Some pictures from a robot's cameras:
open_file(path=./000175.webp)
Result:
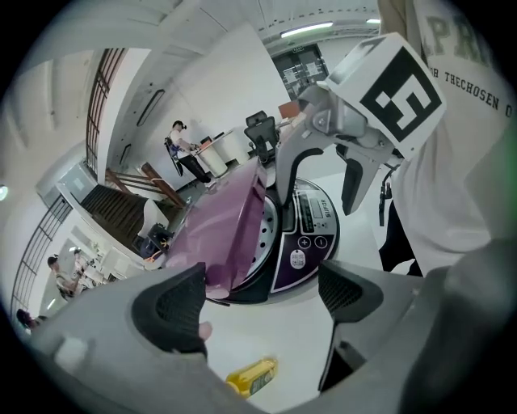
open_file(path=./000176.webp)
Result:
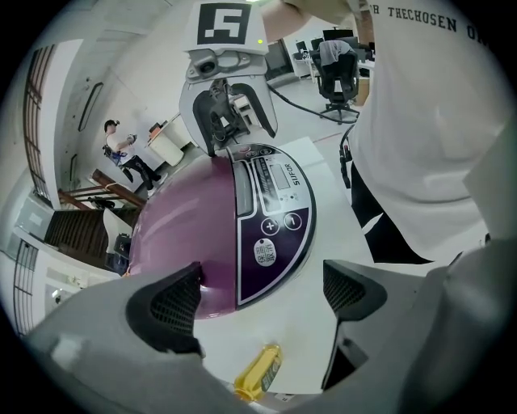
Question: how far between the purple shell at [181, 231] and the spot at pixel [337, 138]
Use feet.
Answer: 6.2

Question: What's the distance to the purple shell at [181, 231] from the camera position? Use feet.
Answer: 0.3

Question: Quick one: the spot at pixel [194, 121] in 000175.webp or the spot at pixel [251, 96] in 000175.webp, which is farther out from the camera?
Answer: spot at pixel [194, 121] in 000175.webp

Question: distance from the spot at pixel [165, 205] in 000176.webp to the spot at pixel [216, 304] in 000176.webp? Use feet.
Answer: 0.4

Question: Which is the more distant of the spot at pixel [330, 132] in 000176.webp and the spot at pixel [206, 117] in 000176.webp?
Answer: spot at pixel [330, 132] in 000176.webp

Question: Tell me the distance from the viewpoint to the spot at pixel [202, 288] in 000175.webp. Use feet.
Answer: 0.2

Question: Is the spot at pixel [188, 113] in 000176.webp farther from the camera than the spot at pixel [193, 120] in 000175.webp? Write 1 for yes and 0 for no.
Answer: 0

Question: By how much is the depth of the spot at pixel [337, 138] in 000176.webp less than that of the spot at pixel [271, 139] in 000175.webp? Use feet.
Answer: 2.0

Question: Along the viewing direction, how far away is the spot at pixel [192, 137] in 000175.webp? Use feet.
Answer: 8.3

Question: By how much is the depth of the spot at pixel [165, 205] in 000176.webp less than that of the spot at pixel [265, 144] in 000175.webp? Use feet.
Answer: 6.3

